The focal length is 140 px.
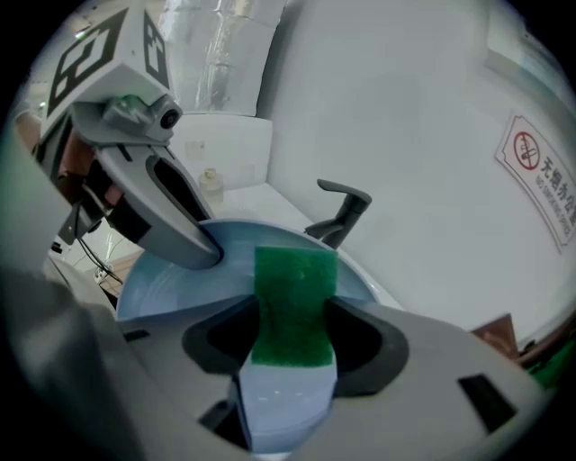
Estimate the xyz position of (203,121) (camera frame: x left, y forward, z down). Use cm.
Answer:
(25.3, 28.4, -31.0)

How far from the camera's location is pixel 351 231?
13.28 inches

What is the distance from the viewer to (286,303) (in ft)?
0.293

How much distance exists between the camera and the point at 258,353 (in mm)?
81

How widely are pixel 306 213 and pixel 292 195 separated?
8.5 centimetres

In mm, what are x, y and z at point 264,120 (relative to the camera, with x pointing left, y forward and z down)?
(97, 384, -374)

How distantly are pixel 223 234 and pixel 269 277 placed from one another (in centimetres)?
4.6

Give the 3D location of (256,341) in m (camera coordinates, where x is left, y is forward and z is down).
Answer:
(0.027, 0.083, 0.084)

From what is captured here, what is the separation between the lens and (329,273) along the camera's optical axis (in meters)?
0.093

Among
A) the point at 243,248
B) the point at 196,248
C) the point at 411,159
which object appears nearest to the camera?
the point at 196,248

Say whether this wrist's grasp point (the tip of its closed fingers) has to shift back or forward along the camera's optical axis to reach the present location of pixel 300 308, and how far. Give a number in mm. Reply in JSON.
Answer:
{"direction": "back", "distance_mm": 19}

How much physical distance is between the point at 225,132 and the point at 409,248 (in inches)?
22.64

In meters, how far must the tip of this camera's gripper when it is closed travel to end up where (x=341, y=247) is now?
0.298

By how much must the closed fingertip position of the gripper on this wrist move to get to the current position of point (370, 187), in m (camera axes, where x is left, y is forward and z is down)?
(-0.182, 0.168, -0.148)

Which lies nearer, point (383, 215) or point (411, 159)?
point (411, 159)

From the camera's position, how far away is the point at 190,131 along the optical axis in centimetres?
27.8

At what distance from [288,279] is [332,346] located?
0.194ft

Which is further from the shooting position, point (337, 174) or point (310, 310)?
point (337, 174)

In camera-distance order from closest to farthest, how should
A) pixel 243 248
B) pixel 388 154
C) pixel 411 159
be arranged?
pixel 243 248
pixel 411 159
pixel 388 154

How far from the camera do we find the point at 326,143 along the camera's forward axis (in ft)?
1.047

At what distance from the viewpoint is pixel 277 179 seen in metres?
0.494

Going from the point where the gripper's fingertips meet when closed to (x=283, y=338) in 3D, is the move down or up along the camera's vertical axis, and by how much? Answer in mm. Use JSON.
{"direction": "down", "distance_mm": 26}

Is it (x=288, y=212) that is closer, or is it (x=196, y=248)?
(x=196, y=248)

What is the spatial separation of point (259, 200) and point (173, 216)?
1.267ft

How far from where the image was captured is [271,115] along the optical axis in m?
0.423

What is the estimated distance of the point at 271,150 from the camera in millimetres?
471

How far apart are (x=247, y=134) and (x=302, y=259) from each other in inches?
18.26
